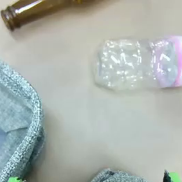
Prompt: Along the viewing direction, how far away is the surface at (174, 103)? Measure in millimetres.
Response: 286 millimetres

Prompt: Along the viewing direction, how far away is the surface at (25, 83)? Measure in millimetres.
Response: 168 millimetres

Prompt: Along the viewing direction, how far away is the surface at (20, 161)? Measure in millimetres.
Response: 152 millimetres

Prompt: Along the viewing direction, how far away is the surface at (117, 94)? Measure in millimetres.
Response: 277 millimetres

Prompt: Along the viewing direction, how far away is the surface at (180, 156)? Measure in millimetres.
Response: 272 millimetres

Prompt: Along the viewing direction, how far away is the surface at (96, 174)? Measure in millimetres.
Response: 253 millimetres

